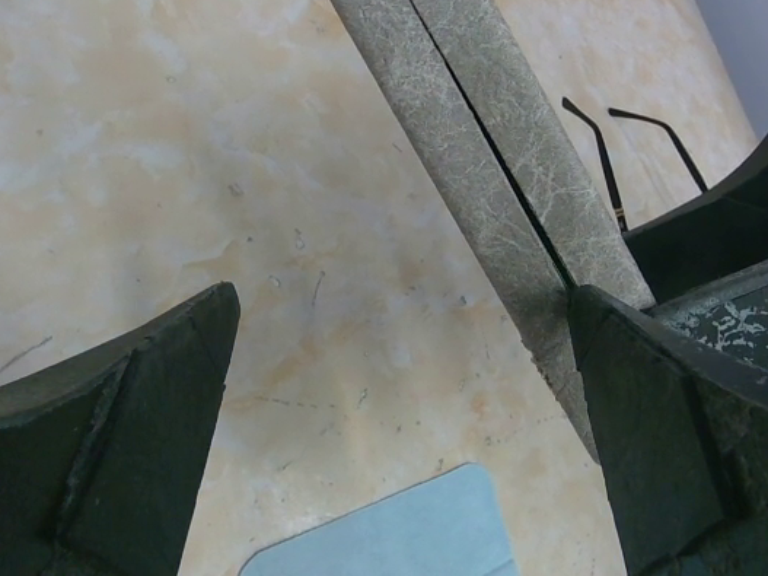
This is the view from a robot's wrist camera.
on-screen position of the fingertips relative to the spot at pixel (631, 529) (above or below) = above
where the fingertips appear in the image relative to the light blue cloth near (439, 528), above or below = above
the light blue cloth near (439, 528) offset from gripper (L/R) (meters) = 0.018 right
